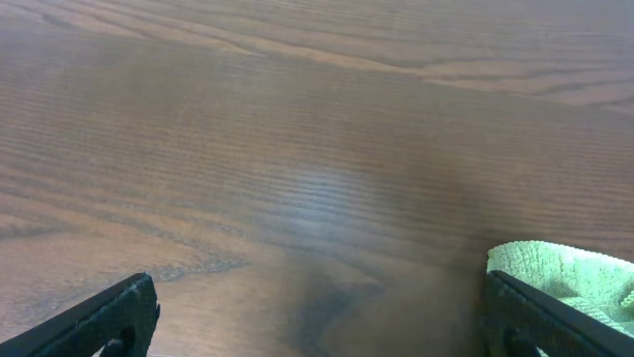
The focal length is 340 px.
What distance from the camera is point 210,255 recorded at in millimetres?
196

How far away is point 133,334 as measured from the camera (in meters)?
0.083

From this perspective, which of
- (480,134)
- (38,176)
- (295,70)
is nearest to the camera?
(38,176)

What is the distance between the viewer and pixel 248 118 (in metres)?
0.252

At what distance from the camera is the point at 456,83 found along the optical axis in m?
0.290

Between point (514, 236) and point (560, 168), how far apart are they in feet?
0.253

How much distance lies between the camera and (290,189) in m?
0.223

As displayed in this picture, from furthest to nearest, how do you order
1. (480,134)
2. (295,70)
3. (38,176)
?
(295,70), (480,134), (38,176)

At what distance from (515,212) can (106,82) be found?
0.319 m

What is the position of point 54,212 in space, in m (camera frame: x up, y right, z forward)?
(-0.021, -0.161, 0.202)

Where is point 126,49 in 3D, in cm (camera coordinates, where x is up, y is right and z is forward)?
(11.1, -16.3, 28.3)

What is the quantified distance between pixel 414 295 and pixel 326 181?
0.089 m

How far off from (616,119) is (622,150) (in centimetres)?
3.6

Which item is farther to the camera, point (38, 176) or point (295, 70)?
point (295, 70)

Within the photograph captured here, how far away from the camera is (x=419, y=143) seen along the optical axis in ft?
0.825

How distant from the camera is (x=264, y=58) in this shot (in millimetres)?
288

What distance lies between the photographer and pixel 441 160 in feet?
0.803

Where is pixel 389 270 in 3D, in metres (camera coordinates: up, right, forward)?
(-0.054, 0.043, 0.199)

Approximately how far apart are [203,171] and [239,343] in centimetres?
11.0

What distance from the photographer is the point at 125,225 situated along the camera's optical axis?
202 mm

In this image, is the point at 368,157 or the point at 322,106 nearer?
the point at 368,157

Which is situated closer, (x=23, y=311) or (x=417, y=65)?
(x=23, y=311)

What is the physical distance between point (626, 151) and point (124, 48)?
0.418 meters
